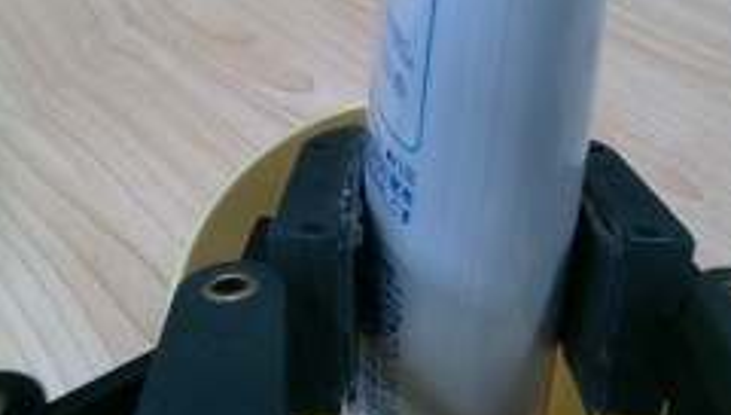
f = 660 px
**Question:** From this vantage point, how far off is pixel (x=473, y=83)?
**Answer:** 6.1 centimeters.

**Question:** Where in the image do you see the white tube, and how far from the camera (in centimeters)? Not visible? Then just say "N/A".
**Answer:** (x=485, y=102), 6.2 centimeters

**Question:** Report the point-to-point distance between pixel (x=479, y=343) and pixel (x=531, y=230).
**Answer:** 1.6 centimeters.

